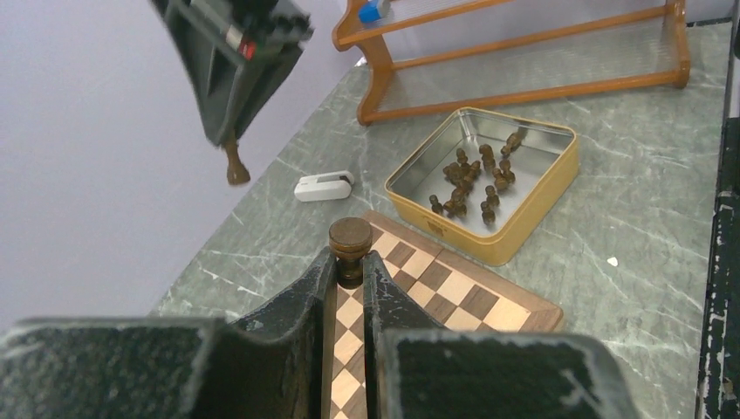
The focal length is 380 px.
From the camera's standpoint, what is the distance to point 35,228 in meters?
0.51

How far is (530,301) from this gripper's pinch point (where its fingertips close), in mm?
277

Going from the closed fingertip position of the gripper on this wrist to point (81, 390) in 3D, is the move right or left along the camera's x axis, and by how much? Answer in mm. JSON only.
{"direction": "left", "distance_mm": 18}

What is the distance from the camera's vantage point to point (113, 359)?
32mm

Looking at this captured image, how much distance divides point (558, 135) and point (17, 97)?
0.68 metres

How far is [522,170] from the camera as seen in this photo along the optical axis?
0.50 meters

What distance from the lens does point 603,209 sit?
421 mm

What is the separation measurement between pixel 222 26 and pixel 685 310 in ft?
1.39

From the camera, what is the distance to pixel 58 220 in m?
0.53

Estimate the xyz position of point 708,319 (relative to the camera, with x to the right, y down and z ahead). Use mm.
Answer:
(289, 91, 317)

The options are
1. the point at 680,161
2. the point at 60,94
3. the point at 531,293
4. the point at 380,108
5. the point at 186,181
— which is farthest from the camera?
the point at 380,108

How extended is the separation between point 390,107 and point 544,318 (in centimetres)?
50.4

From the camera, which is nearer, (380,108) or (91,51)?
(91,51)

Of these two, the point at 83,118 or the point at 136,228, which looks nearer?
the point at 83,118

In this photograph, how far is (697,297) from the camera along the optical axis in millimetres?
330

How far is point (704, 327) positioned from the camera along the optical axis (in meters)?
0.32

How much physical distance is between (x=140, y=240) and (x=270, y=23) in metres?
0.53

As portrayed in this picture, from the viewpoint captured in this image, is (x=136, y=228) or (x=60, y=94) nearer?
(x=60, y=94)

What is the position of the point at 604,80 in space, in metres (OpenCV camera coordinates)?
(0.327, -0.182, 0.518)

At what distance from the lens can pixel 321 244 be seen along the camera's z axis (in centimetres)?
57.4

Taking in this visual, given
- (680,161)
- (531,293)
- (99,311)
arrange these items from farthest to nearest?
(99,311), (680,161), (531,293)

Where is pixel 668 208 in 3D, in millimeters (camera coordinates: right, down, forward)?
(314, -4, 390)

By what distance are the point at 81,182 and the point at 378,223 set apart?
435 mm

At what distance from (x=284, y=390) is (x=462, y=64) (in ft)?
2.53

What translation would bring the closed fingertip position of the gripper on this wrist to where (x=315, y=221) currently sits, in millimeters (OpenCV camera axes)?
(-81, -2, 466)

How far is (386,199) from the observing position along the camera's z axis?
0.58 meters

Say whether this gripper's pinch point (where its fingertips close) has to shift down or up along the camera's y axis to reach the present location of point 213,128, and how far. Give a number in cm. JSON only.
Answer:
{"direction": "up", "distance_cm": 7.7}
